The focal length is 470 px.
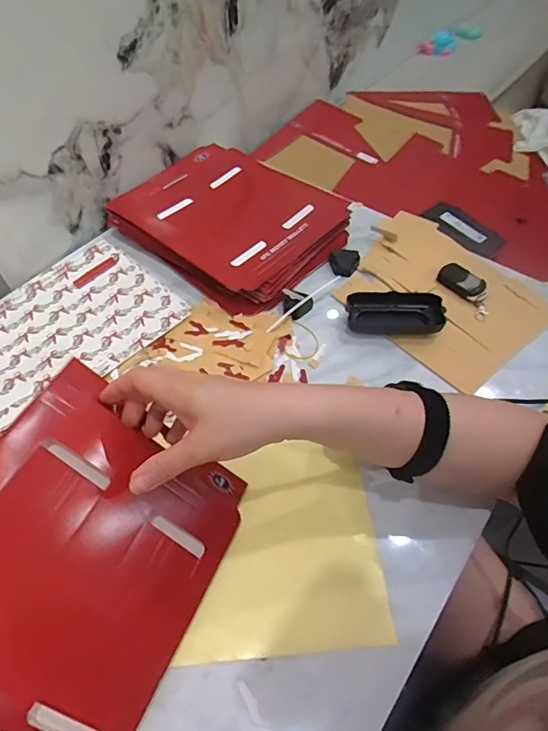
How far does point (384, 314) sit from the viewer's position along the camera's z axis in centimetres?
56.7

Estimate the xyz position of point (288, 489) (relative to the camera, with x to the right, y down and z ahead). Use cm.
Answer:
(1.3, 11.7, 44.7)

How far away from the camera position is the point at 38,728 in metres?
0.294

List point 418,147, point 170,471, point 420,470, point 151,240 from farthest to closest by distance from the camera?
point 418,147
point 151,240
point 420,470
point 170,471

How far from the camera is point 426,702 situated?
1.583 feet

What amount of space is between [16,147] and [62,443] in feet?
1.286

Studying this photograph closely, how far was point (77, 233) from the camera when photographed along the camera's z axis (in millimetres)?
649

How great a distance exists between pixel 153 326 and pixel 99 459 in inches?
9.09

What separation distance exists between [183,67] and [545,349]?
1.962 feet

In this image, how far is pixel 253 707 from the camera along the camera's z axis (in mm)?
350

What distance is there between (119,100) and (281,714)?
67.2 cm

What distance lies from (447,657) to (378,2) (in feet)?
3.732

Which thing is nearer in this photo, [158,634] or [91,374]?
[158,634]

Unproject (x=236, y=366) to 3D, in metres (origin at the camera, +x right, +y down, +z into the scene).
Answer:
(-0.041, 0.001, 0.522)

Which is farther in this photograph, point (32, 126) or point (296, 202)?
point (296, 202)

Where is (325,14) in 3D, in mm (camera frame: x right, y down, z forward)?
(93, -633, 857)

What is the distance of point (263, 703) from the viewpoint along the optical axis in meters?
0.352

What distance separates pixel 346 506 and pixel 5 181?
513 millimetres

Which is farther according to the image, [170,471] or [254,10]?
[254,10]

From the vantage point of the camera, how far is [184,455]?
12.91 inches

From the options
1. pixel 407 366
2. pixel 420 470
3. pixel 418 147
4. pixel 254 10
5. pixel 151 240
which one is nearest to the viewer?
pixel 420 470

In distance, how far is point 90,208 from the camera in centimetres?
64.7

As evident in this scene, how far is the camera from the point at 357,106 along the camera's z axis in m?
0.948
